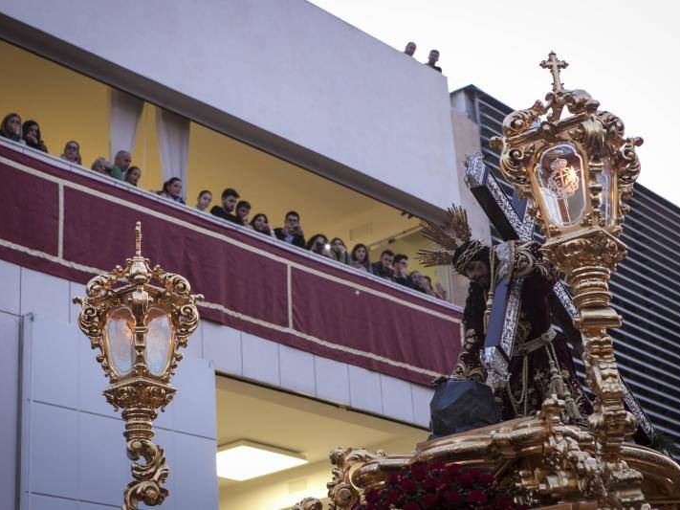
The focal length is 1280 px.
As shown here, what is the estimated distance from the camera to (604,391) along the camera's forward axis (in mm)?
5634

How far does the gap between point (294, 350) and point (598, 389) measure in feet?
27.6

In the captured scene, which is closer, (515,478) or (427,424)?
(515,478)

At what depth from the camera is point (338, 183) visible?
629 inches

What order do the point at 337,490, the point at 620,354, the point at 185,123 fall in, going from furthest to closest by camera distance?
the point at 620,354 > the point at 185,123 > the point at 337,490

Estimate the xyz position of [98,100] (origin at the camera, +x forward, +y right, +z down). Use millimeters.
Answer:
(15379, -2893, -1849)

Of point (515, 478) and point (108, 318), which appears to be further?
point (108, 318)

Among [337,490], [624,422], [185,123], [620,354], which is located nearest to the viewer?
[624,422]

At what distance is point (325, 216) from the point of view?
18.5 meters

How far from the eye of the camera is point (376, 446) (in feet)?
54.7

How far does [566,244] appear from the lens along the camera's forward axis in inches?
232

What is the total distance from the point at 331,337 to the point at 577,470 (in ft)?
28.5

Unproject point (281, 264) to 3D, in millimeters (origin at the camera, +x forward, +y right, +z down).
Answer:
(13951, -635, 104)

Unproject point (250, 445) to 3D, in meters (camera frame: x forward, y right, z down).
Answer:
(16.31, -1.14, 2.42)

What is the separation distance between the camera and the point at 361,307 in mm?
14782

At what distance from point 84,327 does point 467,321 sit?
2316 millimetres

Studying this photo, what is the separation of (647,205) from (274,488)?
7.21 metres

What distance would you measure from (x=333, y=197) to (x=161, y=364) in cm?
1045

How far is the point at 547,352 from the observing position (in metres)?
7.61

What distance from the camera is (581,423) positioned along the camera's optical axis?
23.6ft

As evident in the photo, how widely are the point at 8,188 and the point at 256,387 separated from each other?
3.72 meters

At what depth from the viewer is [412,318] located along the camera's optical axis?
15363 mm

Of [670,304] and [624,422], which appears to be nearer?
[624,422]
